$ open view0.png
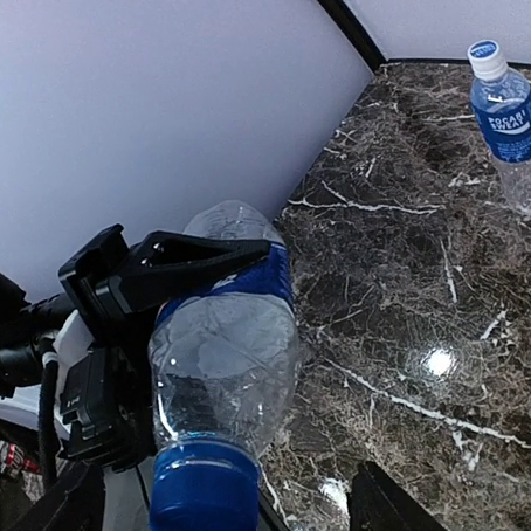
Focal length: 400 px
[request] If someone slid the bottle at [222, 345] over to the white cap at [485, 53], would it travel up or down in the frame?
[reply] up
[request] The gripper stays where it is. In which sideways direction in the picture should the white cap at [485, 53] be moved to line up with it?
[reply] left
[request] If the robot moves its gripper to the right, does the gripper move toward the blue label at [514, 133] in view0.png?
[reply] yes
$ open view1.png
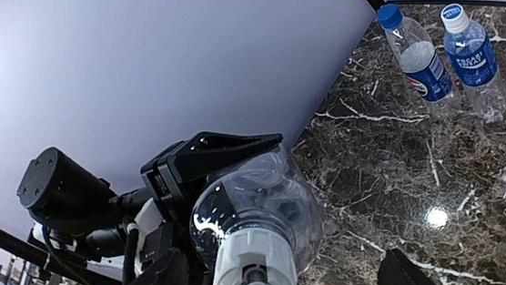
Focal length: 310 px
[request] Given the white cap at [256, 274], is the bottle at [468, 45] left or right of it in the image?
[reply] right
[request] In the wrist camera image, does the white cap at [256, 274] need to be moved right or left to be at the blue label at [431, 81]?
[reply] right
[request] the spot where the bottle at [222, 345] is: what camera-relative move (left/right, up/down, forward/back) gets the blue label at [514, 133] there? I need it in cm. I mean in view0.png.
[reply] 25.3 left, 15.2 down, 13.5 back
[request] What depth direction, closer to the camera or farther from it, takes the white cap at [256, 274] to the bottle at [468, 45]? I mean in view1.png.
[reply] farther
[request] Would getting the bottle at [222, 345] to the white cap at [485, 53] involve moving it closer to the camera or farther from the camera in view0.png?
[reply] farther
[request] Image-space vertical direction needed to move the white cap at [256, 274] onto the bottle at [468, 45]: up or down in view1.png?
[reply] up
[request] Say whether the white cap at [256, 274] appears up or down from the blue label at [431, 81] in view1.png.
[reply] down
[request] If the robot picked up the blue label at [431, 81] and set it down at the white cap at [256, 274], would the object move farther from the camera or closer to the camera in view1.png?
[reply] closer
